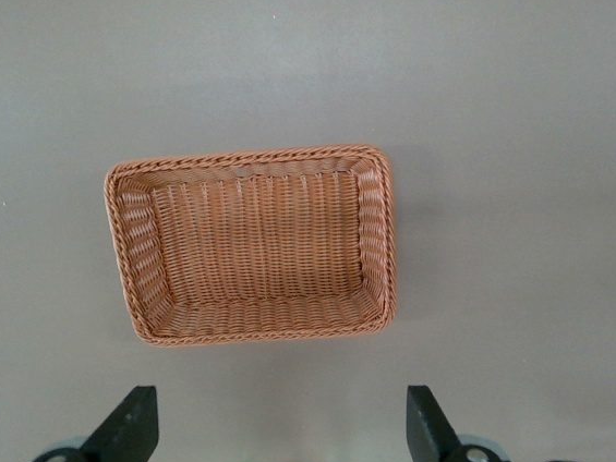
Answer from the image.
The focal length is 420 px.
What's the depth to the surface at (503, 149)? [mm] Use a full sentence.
The z-distance from the camera to the surface at (503, 149) is 551 millimetres.

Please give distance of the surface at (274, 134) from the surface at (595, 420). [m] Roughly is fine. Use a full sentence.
Going straight from the surface at (274, 134) to the surface at (595, 420) covers 0.66 metres.

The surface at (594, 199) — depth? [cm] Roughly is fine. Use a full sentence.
In camera coordinates, the surface at (594, 199) has a depth of 57 centimetres.

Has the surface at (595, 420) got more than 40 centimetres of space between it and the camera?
yes

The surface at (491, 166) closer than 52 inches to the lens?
yes

